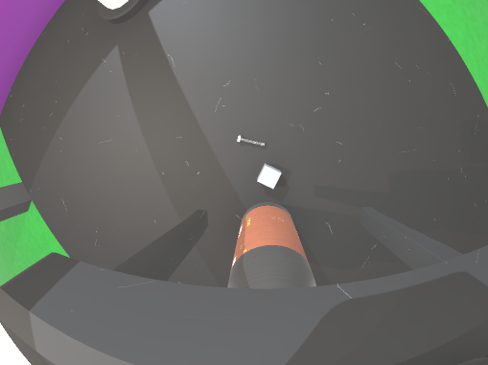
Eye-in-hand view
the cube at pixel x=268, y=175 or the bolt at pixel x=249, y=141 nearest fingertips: The cube.
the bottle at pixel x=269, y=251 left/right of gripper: Left.
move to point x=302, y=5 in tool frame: 37 mm to the right, 232 mm up, 145 mm forward.
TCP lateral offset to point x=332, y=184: 73 mm to the right.
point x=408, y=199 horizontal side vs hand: Right.
